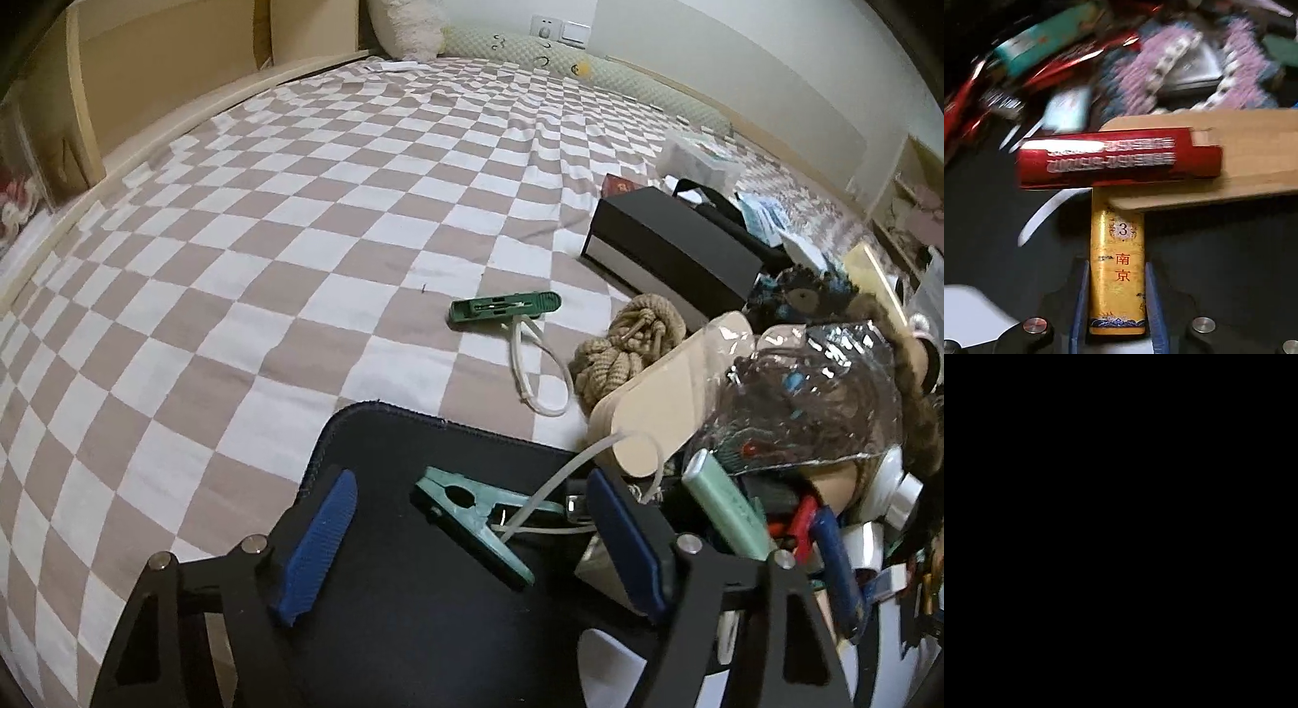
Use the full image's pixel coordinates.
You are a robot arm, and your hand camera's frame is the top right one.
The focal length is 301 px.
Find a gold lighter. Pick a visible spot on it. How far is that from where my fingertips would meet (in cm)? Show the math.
Where the fingertips would meet: at (1120, 275), depth ≈ 12.9 cm
Gold lighter: at (1118, 276), depth ≈ 11.3 cm
Ahead = object depth − fingertip depth = 11.3 − 12.9 = -1.6 cm
Right of the fingertips ≈ -0.1 cm
Down from the fingertips ≈ -0.4 cm
Straight-line distance = √(ahead² + right² + down²) = √((-1.6)² + (-0.1)² + (-0.4)²) = 1.7 cm
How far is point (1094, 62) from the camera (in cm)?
15.4
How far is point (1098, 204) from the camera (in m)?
0.123
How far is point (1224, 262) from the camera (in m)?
0.121
